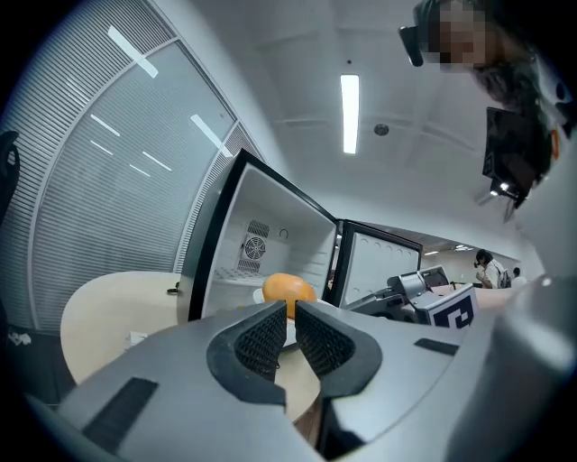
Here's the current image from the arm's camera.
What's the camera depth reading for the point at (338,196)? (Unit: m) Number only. 2.70
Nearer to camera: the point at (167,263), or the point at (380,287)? point at (380,287)
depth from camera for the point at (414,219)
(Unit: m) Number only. 2.13
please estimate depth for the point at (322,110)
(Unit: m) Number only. 1.67
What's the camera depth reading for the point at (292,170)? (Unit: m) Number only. 2.77
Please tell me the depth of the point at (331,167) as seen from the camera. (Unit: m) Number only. 2.88
